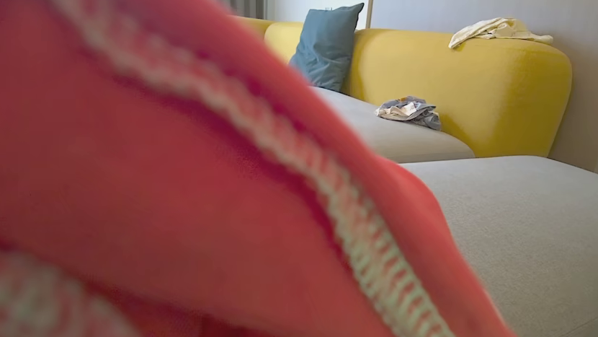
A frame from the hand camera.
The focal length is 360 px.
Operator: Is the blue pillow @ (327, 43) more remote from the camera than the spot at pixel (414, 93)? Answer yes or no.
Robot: yes
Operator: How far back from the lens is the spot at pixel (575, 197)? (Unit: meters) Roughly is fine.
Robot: I'd say 0.63 meters.
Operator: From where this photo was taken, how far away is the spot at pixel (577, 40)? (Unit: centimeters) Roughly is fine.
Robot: Looks like 107 centimeters.
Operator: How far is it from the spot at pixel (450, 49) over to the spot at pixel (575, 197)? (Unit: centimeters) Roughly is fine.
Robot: They're about 76 centimeters apart.
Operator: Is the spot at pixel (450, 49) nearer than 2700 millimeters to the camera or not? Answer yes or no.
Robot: yes
